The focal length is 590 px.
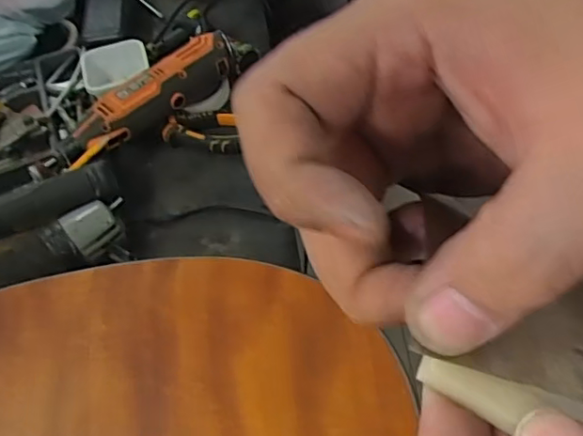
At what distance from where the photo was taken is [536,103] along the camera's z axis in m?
0.124

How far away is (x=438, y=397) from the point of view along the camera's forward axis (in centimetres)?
12.7

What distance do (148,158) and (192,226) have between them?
11.0cm

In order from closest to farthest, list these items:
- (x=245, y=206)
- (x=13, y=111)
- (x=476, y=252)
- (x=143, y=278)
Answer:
(x=476, y=252)
(x=143, y=278)
(x=245, y=206)
(x=13, y=111)

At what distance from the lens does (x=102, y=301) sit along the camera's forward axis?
0.397 m

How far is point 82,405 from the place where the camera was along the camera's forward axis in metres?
0.354

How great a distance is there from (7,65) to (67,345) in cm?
44.4

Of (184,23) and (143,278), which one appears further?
(184,23)

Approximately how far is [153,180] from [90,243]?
119mm

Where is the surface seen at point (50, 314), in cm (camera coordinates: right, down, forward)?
(-16.1, 6.4, 39.5)

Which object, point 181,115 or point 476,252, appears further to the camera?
point 181,115

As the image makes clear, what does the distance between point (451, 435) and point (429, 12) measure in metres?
0.091

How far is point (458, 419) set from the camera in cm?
12.4

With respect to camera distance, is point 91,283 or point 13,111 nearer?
point 91,283

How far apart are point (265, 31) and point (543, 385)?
0.663 metres

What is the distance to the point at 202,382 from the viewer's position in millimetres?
358

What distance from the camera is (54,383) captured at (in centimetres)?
36.6

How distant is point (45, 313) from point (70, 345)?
0.108 ft

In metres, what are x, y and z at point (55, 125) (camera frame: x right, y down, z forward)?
(-0.254, -0.099, 0.635)

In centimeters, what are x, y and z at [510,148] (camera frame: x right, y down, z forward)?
(4.9, -1.6, 13.3)

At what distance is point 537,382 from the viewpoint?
128mm

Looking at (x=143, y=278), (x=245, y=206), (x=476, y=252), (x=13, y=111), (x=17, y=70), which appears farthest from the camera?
(x=17, y=70)

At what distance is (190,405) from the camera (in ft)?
1.152
